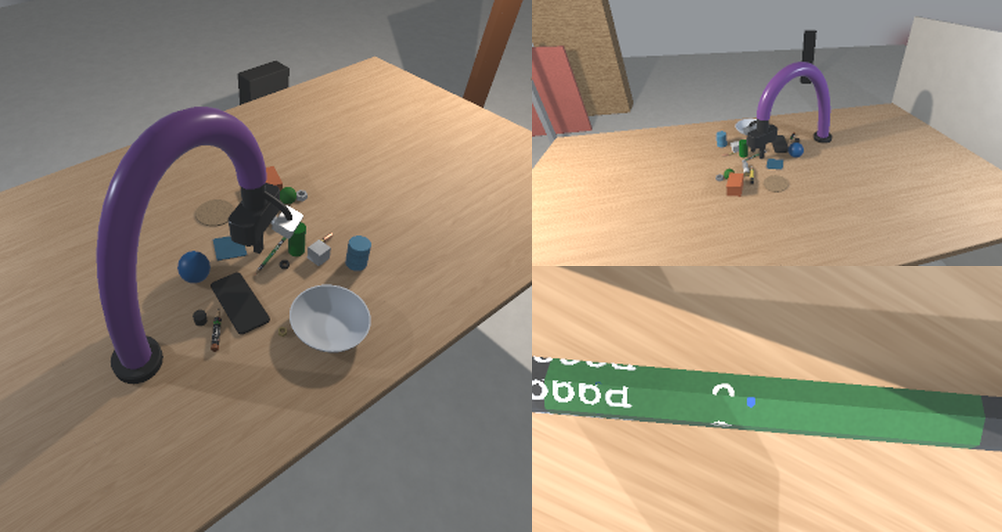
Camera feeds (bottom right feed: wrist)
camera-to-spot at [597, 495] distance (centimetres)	11.6
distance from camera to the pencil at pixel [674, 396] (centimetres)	10.2
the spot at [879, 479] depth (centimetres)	11.5
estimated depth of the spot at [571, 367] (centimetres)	10.3
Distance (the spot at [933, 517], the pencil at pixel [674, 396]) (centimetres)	4.9
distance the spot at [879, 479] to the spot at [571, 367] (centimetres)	5.2
